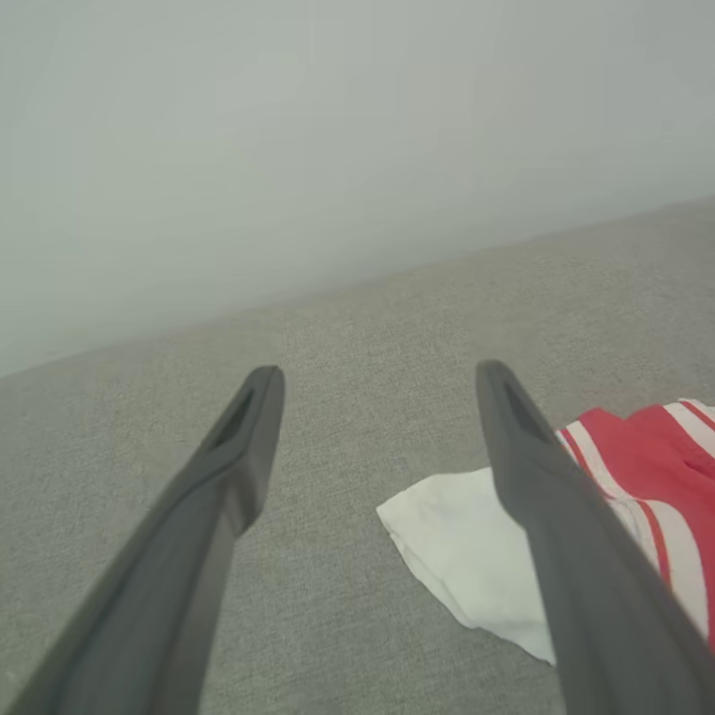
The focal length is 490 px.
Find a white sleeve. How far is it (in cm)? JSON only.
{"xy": [458, 537], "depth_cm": 23.5}
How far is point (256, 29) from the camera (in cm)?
43.9
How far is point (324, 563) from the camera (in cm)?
23.5
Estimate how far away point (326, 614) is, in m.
0.218
